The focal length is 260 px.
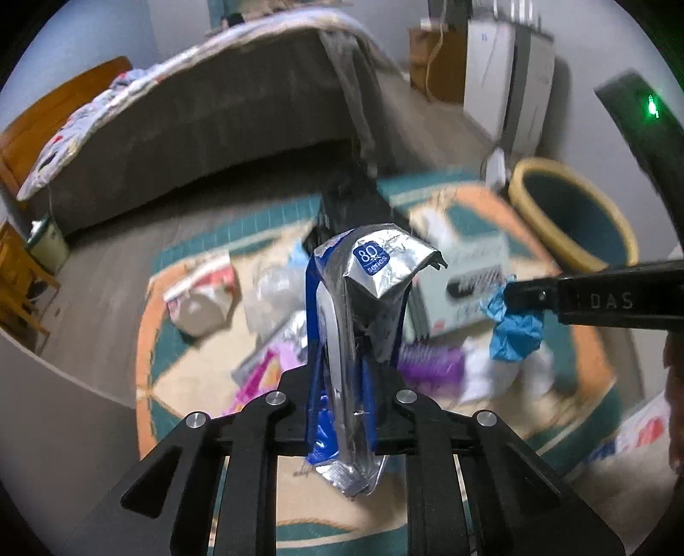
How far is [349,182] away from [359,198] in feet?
0.063

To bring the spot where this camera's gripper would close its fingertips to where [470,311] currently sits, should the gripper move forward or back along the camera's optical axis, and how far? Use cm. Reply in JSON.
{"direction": "forward", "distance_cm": 7.9}

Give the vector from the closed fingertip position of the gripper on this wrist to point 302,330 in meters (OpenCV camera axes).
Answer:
(-0.032, 0.004, 0.079)

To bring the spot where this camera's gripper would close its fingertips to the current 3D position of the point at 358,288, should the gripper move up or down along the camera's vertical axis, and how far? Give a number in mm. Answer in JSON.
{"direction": "up", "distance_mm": 32}

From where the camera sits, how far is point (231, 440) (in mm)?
61

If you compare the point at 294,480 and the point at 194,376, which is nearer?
the point at 294,480

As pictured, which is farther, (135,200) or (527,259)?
(135,200)

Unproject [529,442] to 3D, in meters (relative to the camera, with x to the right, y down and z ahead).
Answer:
(0.158, 0.135, 0.150)

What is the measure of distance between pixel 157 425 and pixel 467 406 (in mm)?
294

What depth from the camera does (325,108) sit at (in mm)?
572

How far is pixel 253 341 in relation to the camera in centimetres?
24.3

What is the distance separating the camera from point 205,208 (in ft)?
2.545

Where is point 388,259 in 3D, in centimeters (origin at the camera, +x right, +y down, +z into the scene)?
(1.8, -0.9, 10.0)

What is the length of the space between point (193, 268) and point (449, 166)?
836 mm

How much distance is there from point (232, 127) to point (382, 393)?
2.535ft

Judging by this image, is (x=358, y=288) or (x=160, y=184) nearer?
(x=358, y=288)

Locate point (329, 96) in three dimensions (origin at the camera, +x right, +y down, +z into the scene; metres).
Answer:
(-0.032, -0.469, 0.545)

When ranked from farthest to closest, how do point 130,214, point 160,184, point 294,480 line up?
point 130,214
point 160,184
point 294,480

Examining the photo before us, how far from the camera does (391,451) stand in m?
0.062

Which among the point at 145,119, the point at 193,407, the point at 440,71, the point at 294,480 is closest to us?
the point at 294,480

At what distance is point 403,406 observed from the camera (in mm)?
70

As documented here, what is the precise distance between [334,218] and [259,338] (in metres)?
0.134

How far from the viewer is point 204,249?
0.310m

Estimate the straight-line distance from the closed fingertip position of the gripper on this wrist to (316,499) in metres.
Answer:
0.138

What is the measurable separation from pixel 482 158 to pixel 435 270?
0.890 meters

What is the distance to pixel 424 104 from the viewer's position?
47.67 inches

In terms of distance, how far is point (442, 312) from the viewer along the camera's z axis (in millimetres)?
207
